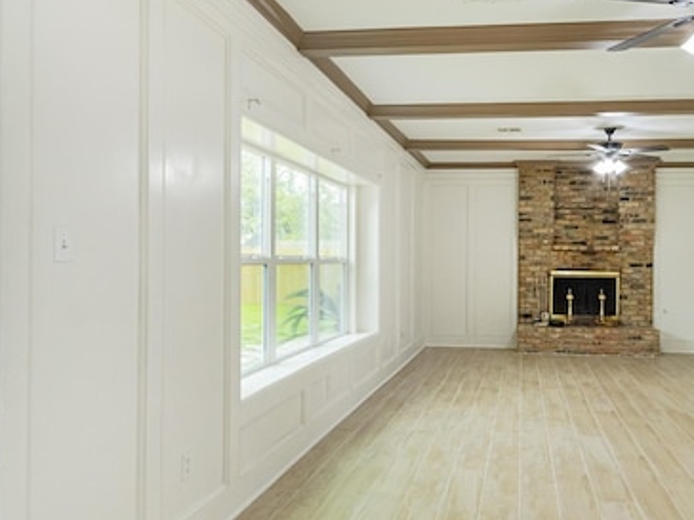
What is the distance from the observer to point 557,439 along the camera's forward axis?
5.36 meters

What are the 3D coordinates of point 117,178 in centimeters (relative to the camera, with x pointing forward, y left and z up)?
(260, 83, 30)

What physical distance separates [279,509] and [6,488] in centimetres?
209

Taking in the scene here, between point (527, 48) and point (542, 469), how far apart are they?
2696mm

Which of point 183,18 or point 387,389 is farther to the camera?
point 387,389

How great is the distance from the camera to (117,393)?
2624 millimetres

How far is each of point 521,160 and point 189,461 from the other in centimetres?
806

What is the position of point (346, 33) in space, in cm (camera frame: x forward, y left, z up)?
(450, 0, 146)

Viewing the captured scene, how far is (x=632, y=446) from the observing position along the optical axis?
16.8 ft

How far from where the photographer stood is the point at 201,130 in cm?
329

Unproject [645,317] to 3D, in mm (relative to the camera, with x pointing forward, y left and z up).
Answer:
(10309, -4413, -842)

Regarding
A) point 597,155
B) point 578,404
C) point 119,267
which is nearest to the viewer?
point 119,267

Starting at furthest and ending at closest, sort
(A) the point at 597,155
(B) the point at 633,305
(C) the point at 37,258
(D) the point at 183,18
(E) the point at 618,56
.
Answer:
(B) the point at 633,305 > (A) the point at 597,155 > (E) the point at 618,56 > (D) the point at 183,18 > (C) the point at 37,258

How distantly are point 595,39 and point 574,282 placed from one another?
22.2ft

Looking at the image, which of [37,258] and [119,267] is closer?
[37,258]

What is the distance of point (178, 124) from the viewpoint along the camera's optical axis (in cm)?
307

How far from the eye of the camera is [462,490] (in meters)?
4.17

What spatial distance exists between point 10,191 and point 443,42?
3046 millimetres

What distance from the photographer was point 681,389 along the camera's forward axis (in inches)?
290

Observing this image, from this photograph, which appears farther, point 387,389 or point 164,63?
point 387,389

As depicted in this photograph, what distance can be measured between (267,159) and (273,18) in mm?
1212

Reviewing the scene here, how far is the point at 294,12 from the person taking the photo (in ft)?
13.7

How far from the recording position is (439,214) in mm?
10782
